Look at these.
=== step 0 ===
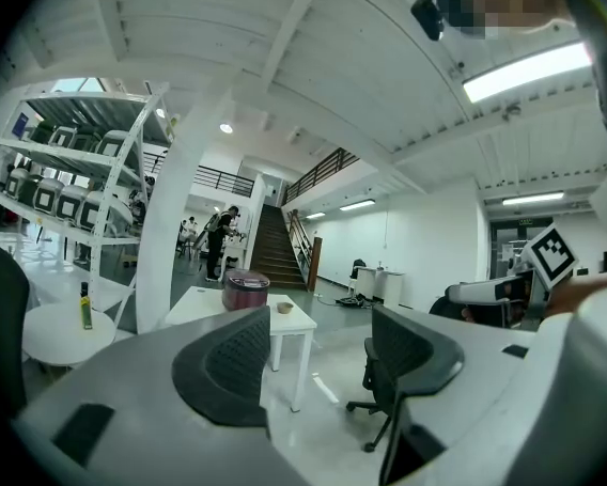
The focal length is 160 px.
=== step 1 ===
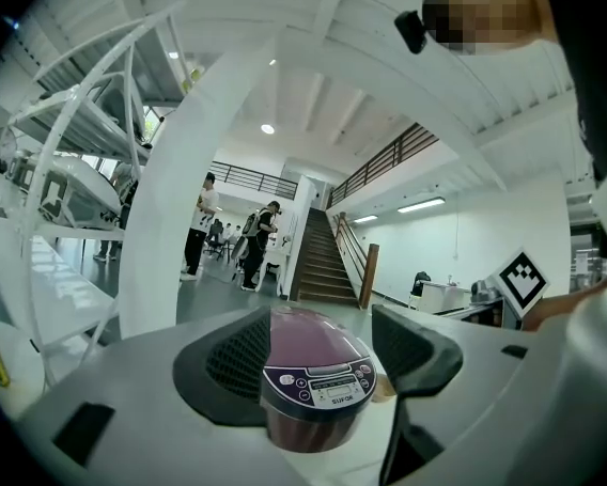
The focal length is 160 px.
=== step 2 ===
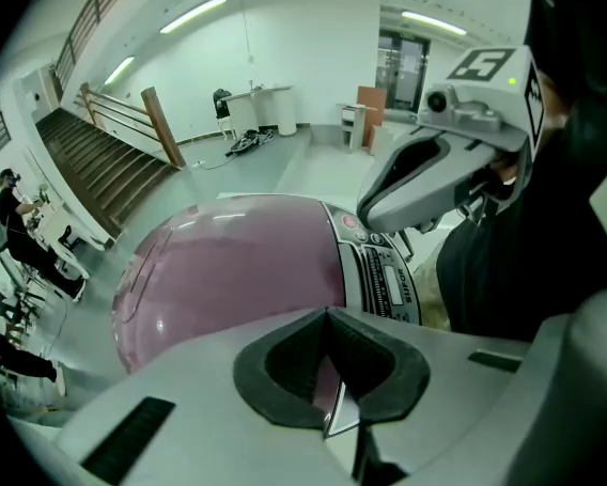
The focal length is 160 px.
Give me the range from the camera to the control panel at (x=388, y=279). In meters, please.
Approximately 0.14 m.
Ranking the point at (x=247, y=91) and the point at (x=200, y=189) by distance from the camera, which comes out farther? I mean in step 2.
The point at (x=247, y=91).
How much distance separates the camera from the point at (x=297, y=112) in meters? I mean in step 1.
Approximately 5.15 m.
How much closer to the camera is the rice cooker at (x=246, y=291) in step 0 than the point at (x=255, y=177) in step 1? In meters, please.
5.34 m.
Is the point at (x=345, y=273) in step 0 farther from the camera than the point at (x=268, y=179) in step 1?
No.
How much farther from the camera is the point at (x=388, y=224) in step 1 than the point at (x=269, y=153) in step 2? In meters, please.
2.44 m.
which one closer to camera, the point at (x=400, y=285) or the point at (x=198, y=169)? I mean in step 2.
The point at (x=400, y=285).
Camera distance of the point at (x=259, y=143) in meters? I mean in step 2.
Approximately 2.12 m.
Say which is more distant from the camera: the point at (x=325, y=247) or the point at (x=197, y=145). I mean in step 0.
The point at (x=325, y=247).
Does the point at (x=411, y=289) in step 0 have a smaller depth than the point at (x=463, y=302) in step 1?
No.
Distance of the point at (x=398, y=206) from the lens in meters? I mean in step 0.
Approximately 3.25 m.
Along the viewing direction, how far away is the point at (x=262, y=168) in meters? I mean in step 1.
Approximately 6.46 m.
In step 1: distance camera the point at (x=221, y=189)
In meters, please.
Approximately 5.77 m.
